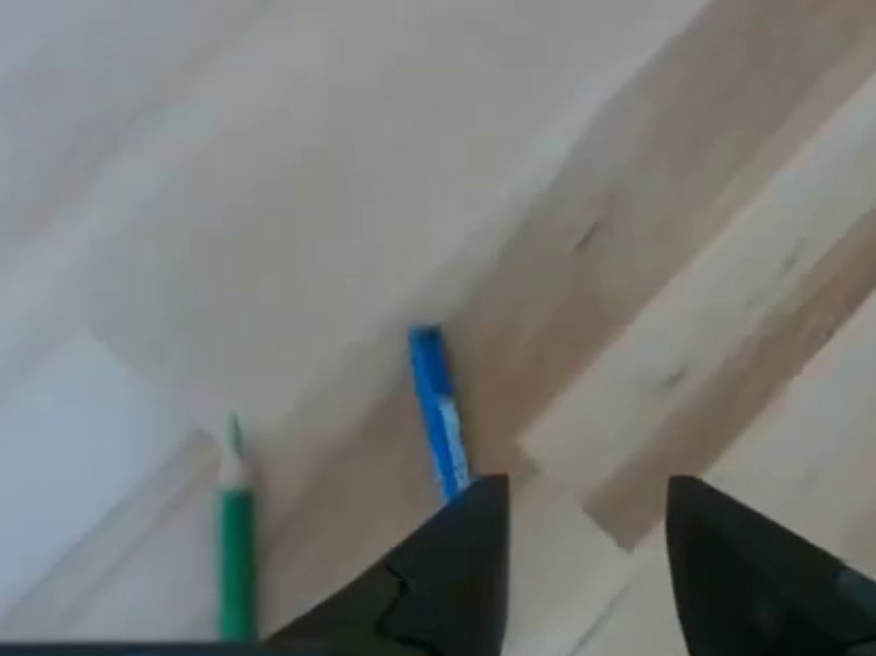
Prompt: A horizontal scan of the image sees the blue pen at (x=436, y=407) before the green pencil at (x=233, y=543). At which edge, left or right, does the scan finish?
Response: Left.

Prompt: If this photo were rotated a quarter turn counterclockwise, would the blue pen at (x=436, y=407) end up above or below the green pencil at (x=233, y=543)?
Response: Above.

